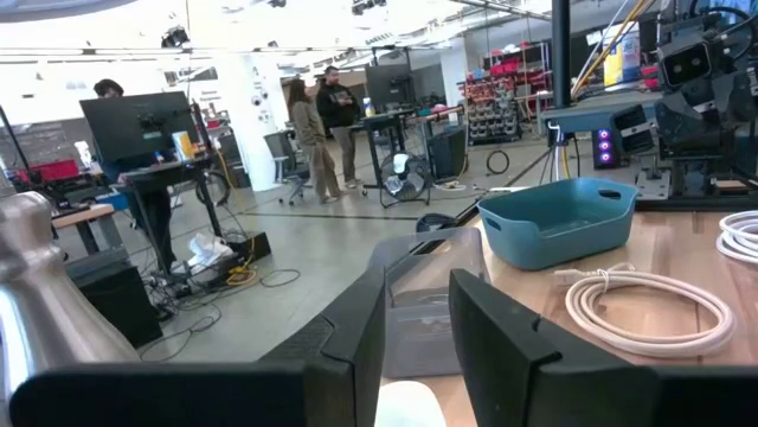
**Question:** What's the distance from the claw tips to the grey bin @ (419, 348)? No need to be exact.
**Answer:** Looks like 11 inches.

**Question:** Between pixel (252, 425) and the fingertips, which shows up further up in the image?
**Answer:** In the image, the fingertips appear further up.

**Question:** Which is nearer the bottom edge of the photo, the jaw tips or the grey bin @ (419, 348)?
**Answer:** The grey bin @ (419, 348) is closer to the bottom edge than the jaw tips.

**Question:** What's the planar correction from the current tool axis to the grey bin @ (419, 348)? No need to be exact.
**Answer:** Move the gripper 1 inch right and 8 inches down.

